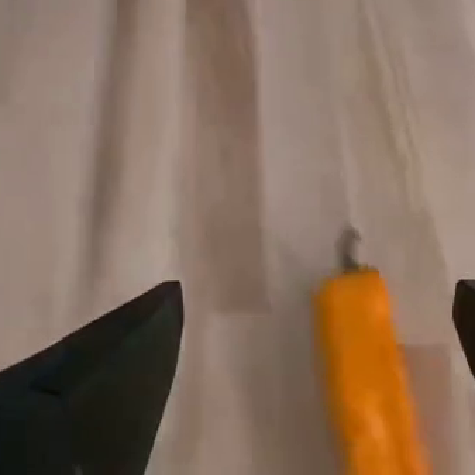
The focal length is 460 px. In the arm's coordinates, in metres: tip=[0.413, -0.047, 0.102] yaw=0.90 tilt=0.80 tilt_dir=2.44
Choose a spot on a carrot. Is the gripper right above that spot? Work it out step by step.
Carrot: pixel (367, 369)
Going straight down, the gripper lands at: (300, 363)
Error right in the image ≈ 0.025 m
Error up in the image ≈ -0.006 m
Image right, in the arm's axes = (cos(yaw), sin(yaw)) = (cos(0.90), sin(0.90)) = (0.622, 0.783)
Image up, in the arm's axes = (-sin(yaw), cos(yaw)) = (-0.783, 0.622)
Move = error right · image right + error up · image up = 0.025 · (0.622, 0.783) + (-0.006) · (-0.783, 0.622) = (0.020, 0.016) m
Target = tip + move = (0.413, -0.047) + (0.020, 0.016) = (0.433, -0.031) m
Distance to move = √(0.020² + 0.016²) = 0.026 m
Lined up (within 0.02 m)? 0.026 ≥ 0.02, so no
